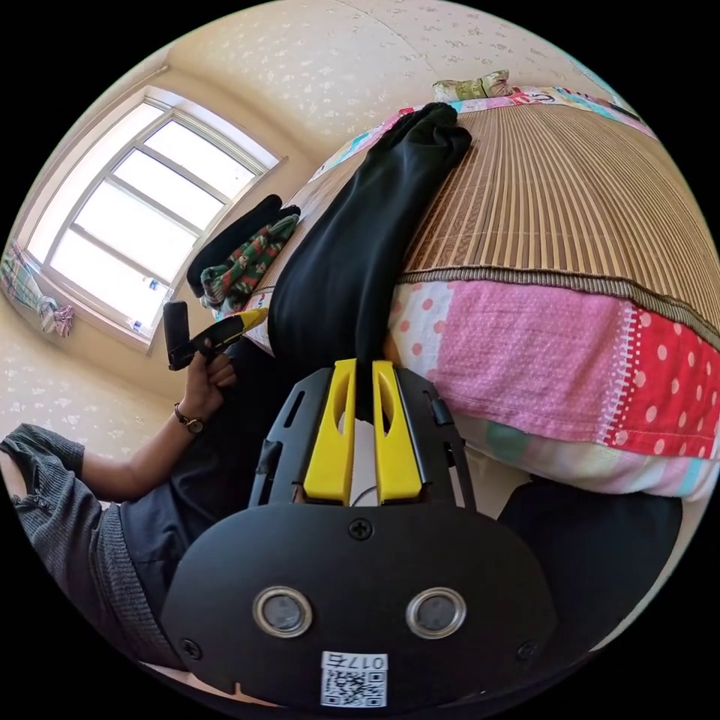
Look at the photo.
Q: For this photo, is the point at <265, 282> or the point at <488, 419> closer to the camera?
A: The point at <488, 419>.
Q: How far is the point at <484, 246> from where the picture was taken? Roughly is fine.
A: 123mm.
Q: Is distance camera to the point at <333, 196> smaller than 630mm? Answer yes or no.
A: Yes.
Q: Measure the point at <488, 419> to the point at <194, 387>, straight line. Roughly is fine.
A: 378mm.
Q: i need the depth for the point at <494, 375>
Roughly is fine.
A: 106mm.
